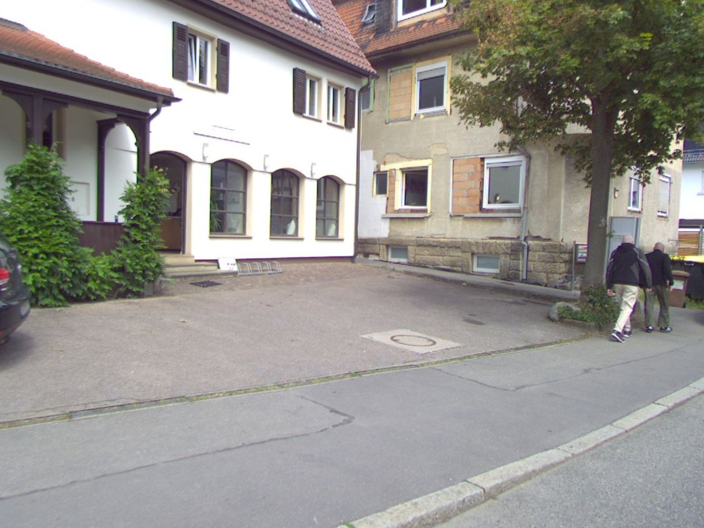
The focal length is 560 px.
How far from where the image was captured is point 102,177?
10304 mm

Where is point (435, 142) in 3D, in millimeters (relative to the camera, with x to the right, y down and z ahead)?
(2808, -3961, 19063)

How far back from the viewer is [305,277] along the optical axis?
43.4 ft

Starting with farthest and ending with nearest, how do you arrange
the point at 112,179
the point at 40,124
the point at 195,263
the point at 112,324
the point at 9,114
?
the point at 195,263 → the point at 112,179 → the point at 40,124 → the point at 9,114 → the point at 112,324

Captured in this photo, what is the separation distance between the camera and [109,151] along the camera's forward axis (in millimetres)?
10477

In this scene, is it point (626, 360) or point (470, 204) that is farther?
point (470, 204)

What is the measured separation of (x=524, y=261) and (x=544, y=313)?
6.53 meters

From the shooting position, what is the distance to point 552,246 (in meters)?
16.5

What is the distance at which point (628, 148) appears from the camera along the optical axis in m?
13.1

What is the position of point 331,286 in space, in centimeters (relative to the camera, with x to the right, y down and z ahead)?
(-46, 48, 1218)

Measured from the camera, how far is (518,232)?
679 inches

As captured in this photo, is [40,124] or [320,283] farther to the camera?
[320,283]

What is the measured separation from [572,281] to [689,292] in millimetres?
2762

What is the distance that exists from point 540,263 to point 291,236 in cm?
744

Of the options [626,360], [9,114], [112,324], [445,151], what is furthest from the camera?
[445,151]

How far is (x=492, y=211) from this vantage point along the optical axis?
58.3ft

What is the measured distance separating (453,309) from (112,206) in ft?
22.7

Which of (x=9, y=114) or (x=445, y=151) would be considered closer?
(x=9, y=114)

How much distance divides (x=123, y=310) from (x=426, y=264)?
12824 millimetres

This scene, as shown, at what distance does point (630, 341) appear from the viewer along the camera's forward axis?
363 inches

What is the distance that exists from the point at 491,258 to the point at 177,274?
1067cm

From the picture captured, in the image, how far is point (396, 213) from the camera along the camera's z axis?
66.2ft

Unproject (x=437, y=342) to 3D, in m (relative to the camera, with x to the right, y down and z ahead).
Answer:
(1.21, 1.07, 8.06)
